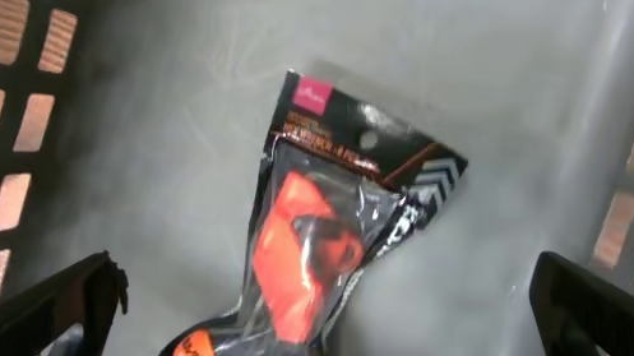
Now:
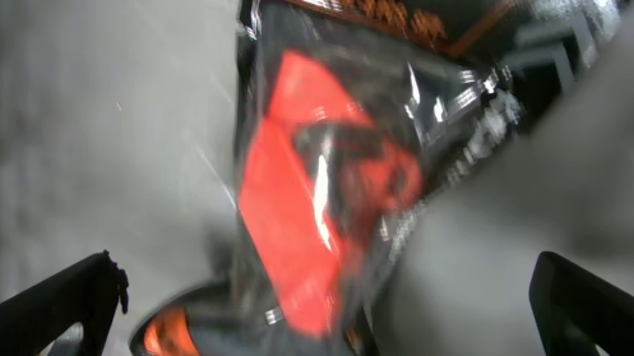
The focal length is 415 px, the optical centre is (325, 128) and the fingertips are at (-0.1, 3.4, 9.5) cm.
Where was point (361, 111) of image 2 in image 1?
[331, 211]
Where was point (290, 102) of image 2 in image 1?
[290, 202]
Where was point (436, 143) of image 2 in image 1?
[372, 233]
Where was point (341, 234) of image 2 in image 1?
[315, 282]
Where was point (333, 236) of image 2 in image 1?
[310, 283]
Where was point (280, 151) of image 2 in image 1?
[282, 229]
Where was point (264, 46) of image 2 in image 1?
[277, 168]
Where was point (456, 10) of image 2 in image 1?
[386, 161]
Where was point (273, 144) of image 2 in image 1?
[278, 225]
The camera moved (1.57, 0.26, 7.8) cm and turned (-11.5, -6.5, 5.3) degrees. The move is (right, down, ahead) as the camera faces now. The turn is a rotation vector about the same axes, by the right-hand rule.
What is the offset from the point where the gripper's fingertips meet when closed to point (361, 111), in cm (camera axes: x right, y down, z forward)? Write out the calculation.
Same point in image 1: (331, 211)
Lens distortion: small
Corrected for the turn = (331, 211) rotated by (11.5, 6.5, -5.3) degrees = (382, 124)
Parallax in x = 382 − 361 = 21 px
Pixels from centre = 382 − 325 = 57 px
Depth = (focal length × move right − pixels from centre × move ahead) ÷ parallax = (415 × 1.57 − 57 × 7.8) ÷ 21 = (651.55 − 444.6) ÷ 21 = 206.95 ÷ 21 = 9.9 cm
Right of the camera = (x − centre x) × depth ÷ focal length = (361 − 325) × 9.9 ÷ 415 = 0.9 cm
Down from the camera = (y − centre y) × depth ÷ focal length = (111 − 128) × 9.9 ÷ 415 = -0.4 cm
From the fingertips = (right, down, depth) − fingertips = (0.9, -0.4, 9.9) − (-0.1, 3.4, 9.5) = (1.0, -3.8, 0.4) cm
Is that point where the fingertips would close? no
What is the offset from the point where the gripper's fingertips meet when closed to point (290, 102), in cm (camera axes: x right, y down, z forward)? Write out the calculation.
Same point in image 1: (290, 202)
Lens distortion: small
Corrected for the turn = (290, 202) rotated by (11.5, 6.5, -5.3) degrees = (340, 119)
Parallax in x = 340 − 290 = 50 px
Pixels from centre = 340 − 325 = 15 px
Depth = (focal length × move right − pixels from centre × move ahead) ÷ parallax = (415 × 1.57 − 15 × 7.8) ÷ 50 = (651.55 − 117) ÷ 50 = 534.55 ÷ 50 = 10.7 cm
Right of the camera = (x − centre x) × depth ÷ focal length = (290 − 325) × 10.7 ÷ 415 = -0.9 cm
Down from the camera = (y − centre y) × depth ÷ focal length = (102 − 128) × 10.7 ÷ 415 = -0.7 cm
From the fingertips = (right, down, depth) − fingertips = (-0.9, -0.7, 10.7) − (-0.1, 3.4, 9.5) = (-0.8, -4.1, 1.2) cm
Is that point where the fingertips would close? no
